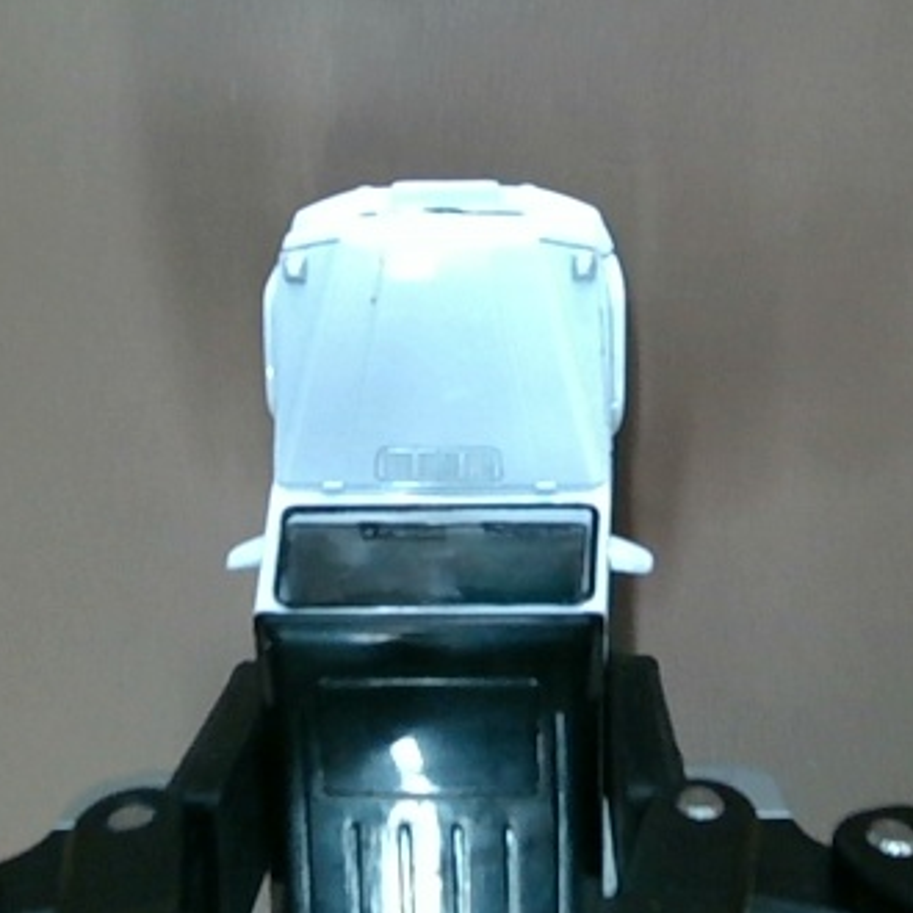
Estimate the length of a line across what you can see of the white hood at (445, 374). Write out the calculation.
Physical size ~ 4.1 cm
Opposite edges: (445, 183), (445, 493)
Size in pixels = 493 - 183 = 310 px
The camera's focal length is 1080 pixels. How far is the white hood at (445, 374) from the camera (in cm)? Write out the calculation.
Distance from the camera = focal length * physical size / size in pixels = 1080 * 4.1 / 310 = 14.3 cm
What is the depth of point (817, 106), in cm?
17.0
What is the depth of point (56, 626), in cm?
18.4
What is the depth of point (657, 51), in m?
0.169
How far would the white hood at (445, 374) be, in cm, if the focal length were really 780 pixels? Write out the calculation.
Distance from the camera = focal length * physical size / size in pixels = 780 * 4.1 / 310 = 10.3 cm
